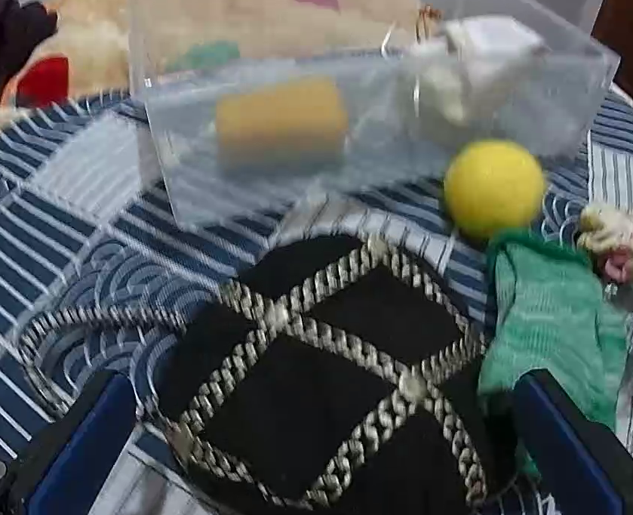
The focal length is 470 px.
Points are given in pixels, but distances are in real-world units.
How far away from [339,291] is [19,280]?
0.153 m

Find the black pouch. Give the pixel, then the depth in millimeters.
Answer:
[332, 398], 121 millimeters

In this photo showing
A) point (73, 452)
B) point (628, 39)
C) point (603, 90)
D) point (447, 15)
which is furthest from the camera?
point (628, 39)

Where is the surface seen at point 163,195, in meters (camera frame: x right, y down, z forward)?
(-0.077, -0.031, 0.224)

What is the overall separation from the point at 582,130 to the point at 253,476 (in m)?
0.271

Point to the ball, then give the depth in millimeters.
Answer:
(493, 187), 196 millimeters

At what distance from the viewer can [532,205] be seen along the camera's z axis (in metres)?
0.198

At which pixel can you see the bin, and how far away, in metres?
(369,95), 0.184 metres

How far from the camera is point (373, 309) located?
0.475 feet

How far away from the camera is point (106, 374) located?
3.92 inches

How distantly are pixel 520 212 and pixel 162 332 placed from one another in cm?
16.4

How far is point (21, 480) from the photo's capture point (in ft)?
0.207

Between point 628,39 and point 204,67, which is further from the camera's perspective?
point 628,39

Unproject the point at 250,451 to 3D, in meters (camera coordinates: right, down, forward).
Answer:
(-0.018, 0.054, 0.120)

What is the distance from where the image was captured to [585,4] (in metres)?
1.847

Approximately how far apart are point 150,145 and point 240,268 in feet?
0.346

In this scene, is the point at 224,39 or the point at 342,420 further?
the point at 224,39

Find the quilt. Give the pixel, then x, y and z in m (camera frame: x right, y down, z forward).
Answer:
[7, 238], at (-0.160, -0.008, 0.202)

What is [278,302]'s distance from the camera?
0.148 metres

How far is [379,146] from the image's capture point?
0.209 m

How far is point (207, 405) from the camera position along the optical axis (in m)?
0.129
